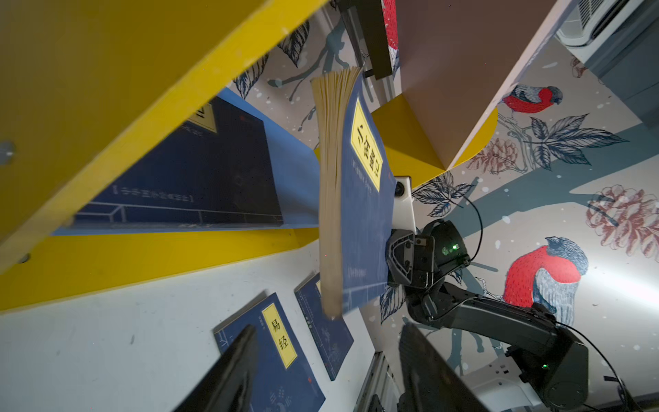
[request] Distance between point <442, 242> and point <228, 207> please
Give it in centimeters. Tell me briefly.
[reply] A straight line from point <442, 242> to point <228, 207> would be 32.0cm long.
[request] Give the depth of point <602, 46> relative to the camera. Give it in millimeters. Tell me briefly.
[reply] Along the camera's viewing axis, point <602, 46> is 1781mm out.
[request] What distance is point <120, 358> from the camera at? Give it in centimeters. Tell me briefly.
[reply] Point <120, 358> is at a depth of 21.5cm.
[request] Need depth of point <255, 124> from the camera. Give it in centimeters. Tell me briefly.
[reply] The range from the camera to point <255, 124> is 28.5cm.
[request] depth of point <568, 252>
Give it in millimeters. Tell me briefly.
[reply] Point <568, 252> appears at a camera distance of 654mm.
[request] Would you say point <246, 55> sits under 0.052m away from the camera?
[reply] no
